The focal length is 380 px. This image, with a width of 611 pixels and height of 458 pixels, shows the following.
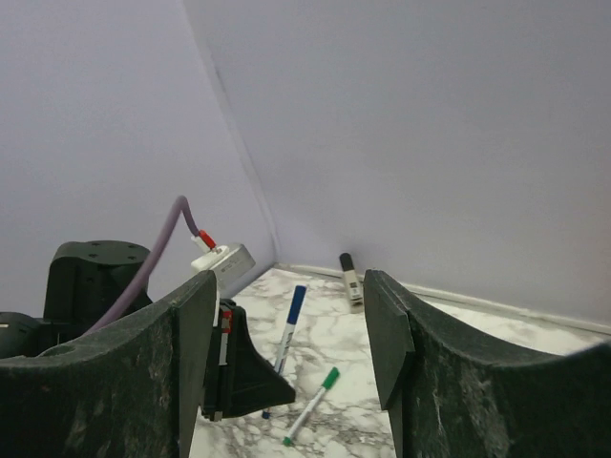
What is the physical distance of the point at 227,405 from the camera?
33.7cm

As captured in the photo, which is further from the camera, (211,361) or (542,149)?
(542,149)

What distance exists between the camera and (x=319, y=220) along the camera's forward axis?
2.832 ft

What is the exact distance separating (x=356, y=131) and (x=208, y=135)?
34.5cm

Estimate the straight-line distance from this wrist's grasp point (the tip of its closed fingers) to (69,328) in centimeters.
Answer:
22.6

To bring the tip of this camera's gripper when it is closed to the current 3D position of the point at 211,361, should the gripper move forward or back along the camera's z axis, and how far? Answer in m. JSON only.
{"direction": "forward", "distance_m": 0.173}

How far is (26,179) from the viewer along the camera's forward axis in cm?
58.9

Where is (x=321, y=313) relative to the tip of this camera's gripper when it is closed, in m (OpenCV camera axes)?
(0.035, 0.147, 0.605)

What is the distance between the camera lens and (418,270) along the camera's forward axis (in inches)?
29.45

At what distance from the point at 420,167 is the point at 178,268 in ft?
1.758

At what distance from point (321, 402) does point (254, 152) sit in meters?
0.575

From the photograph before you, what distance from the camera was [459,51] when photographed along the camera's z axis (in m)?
0.523

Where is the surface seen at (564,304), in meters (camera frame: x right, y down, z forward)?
(0.414, 0.119, 0.598)

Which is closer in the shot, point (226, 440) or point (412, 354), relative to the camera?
point (412, 354)

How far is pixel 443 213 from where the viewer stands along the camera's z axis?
65.8 cm

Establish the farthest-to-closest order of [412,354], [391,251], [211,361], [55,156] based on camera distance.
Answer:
[391,251]
[55,156]
[211,361]
[412,354]

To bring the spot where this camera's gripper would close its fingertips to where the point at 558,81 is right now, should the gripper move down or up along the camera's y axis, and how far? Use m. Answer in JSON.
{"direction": "up", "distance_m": 0.207}

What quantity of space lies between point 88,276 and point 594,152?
58.7cm

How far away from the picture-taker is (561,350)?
538 millimetres

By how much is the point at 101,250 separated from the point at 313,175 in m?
0.559

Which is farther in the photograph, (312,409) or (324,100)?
(324,100)

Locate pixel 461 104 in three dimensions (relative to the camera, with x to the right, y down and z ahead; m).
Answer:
(0.229, -0.188, 0.555)

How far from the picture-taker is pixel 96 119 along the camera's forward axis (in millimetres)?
660

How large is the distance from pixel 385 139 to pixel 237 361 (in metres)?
0.466

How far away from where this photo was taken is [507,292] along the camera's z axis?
2.132 ft

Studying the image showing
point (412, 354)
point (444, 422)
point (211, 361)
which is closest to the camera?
point (444, 422)

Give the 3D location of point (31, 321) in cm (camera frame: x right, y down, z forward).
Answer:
(-22.4, 7.3, 30.1)
